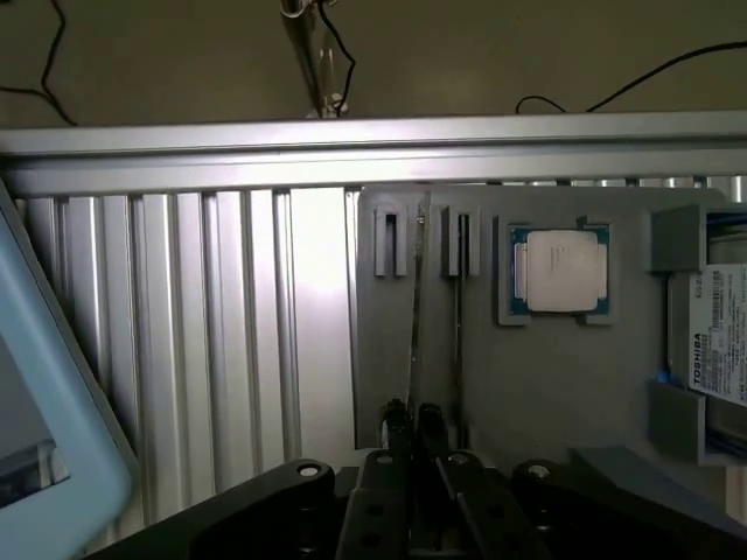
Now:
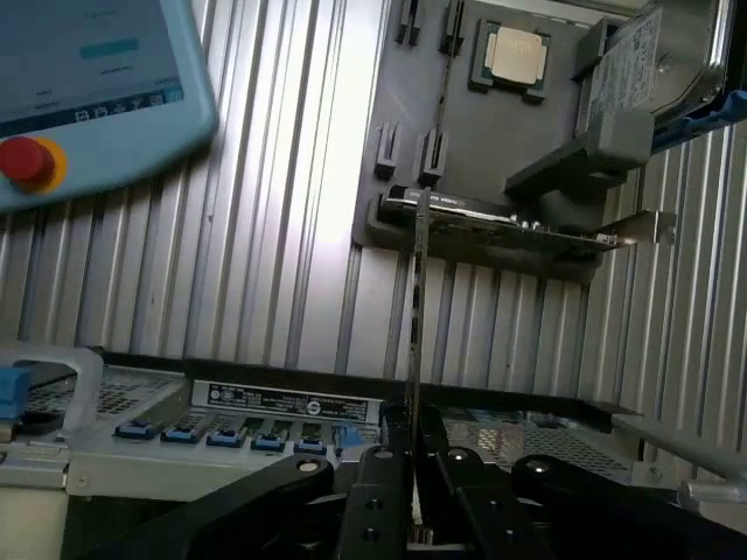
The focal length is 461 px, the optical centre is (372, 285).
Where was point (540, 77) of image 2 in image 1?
[604, 295]
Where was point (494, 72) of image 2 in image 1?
[531, 306]
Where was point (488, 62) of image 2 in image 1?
[519, 291]
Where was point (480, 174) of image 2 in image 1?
[530, 449]
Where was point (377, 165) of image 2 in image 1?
hidden
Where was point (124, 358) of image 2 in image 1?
out of view
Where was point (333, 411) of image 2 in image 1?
out of view
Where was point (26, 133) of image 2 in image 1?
out of view
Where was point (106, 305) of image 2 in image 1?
out of view
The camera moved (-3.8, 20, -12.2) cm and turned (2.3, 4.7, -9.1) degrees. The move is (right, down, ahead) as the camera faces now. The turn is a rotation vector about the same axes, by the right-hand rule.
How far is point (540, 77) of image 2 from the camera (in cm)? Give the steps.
Match in image 1: (604, 295)
Lens distortion: small
Corrected for the turn = (604, 295) rotated by (-2.3, -4.7, 9.1) degrees = (553, 345)
Disparity in y = 345 − 77 = 268 px
Pixels from centre = 345 − 285 = 60 px
Depth = (focal length × move down − pixels from centre × move ahead) ÷ disparity = (461 × 20 − 60 × (-12.2)) ÷ 268 = (9220 − (-732)) ÷ 268 = 9952 ÷ 268 = 37.1 cm
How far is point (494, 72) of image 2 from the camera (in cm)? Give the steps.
Match in image 1: (531, 306)
Lens distortion: small
Corrected for the turn = (531, 306) rotated by (-2.3, -4.7, 9.1) degrees = (484, 345)
Disparity in y = 345 − 72 = 273 px
Pixels from centre = 345 − 285 = 60 px
Depth = (focal length × move down − pixels from centre × move ahead) ÷ disparity = (461 × 20 − 60 × (-12.2)) ÷ 273 = (9220 − (-732)) ÷ 273 = 9952 ÷ 273 = 36.5 cm
